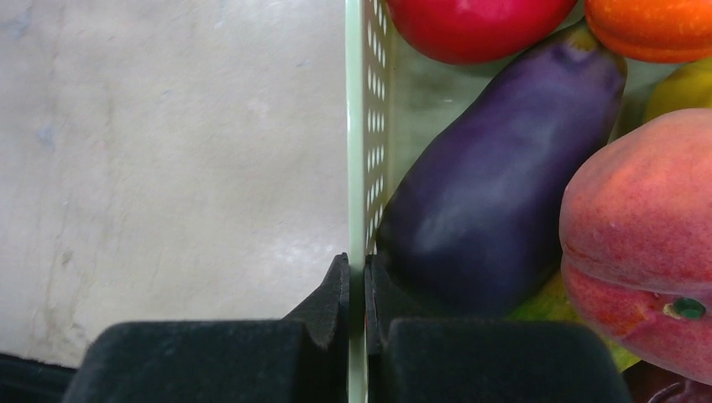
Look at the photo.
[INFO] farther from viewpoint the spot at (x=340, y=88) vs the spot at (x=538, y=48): the spot at (x=340, y=88)
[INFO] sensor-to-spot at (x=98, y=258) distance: 26 centimeters
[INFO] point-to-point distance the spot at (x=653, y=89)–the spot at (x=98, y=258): 34 centimeters
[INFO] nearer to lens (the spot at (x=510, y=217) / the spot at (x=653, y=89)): the spot at (x=510, y=217)
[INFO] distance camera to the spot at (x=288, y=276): 23 centimeters
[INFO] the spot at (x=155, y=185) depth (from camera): 24 centimeters
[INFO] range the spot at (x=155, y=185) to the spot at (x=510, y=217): 22 centimeters
